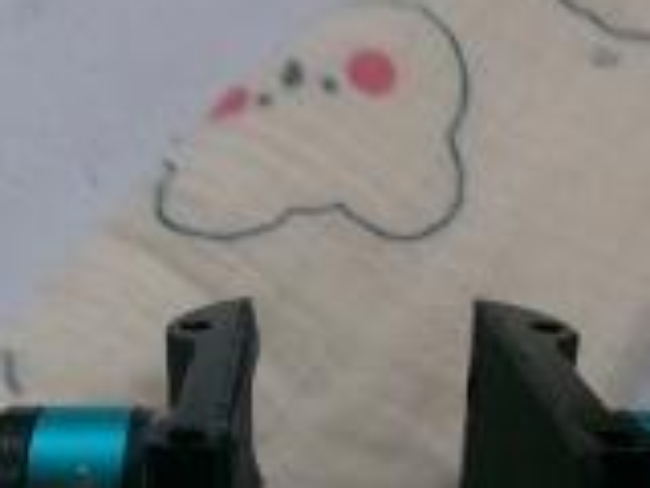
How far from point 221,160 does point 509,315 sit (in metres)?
0.058

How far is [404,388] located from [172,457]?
50mm

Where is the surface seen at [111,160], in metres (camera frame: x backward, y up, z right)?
(-0.159, 0.015, -0.039)

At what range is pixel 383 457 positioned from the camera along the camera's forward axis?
105mm

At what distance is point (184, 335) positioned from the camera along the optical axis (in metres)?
0.089

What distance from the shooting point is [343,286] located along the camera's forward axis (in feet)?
0.408

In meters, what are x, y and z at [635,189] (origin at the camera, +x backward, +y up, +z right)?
(-0.145, 0.008, 0.049)

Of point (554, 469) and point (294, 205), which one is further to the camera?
point (294, 205)

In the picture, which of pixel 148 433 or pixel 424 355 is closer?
pixel 148 433

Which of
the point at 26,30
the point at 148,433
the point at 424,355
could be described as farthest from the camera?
the point at 26,30

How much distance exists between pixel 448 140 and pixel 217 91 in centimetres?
4.9

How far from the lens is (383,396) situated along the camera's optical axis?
0.368 feet

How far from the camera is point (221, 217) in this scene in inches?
5.14

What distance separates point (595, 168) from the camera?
0.486ft

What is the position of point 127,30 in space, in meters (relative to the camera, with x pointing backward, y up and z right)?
(-0.180, 0.043, -0.040)

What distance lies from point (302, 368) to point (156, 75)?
82mm

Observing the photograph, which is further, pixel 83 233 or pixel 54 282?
pixel 83 233

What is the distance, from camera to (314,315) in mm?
120

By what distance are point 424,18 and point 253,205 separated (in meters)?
0.056

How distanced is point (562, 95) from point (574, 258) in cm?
3.8

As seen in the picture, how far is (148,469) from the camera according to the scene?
0.070 metres

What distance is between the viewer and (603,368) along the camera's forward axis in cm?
12.1

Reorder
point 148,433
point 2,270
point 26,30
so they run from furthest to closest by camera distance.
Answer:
point 26,30 > point 2,270 > point 148,433
